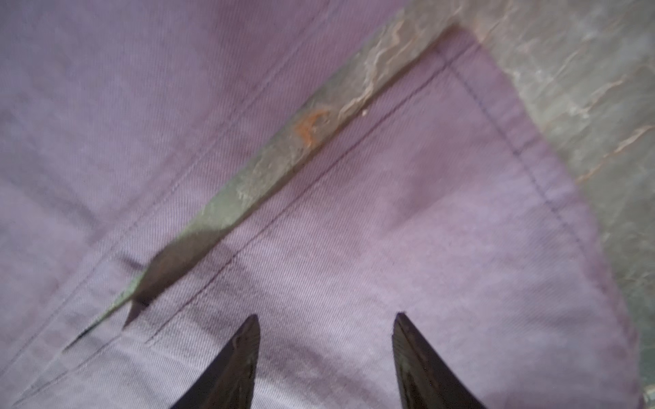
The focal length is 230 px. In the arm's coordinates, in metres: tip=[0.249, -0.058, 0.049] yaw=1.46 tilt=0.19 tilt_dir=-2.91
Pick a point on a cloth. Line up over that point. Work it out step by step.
Cloth: pixel (433, 219)
Going straight down, the gripper lands at: (329, 271)
Offset right in the image: about 0.055 m
Offset up in the image: about 0.032 m
Image right, in the arm's axes = (cos(yaw), sin(yaw)) = (cos(1.46), sin(1.46)) = (0.111, 0.994)
Image up, in the arm's axes = (-sin(yaw), cos(yaw)) = (-0.994, 0.111)
Move = offset right * image right + offset up * image up = 0.055 * (0.111, 0.994) + 0.032 * (-0.994, 0.111) = (-0.026, 0.058) m
Target = tip + move = (0.249, -0.058) + (-0.026, 0.058) = (0.223, 0.000) m
Length of the move = sqrt((-0.026)^2 + 0.058^2) = 0.064 m
Lined up before moving (within 0.02 m)? 0.064 >= 0.02, so no
